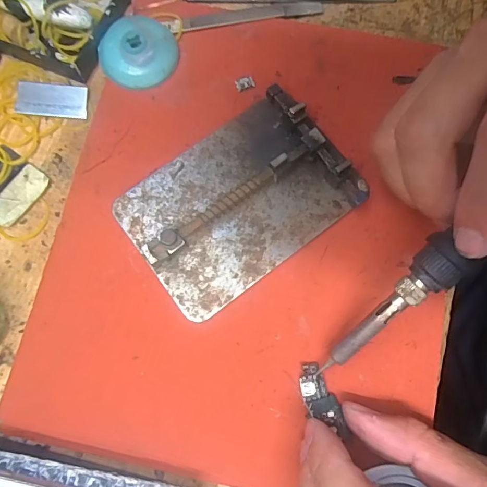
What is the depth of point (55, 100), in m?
0.222
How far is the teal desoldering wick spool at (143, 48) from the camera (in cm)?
22.3
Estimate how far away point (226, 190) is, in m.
0.195
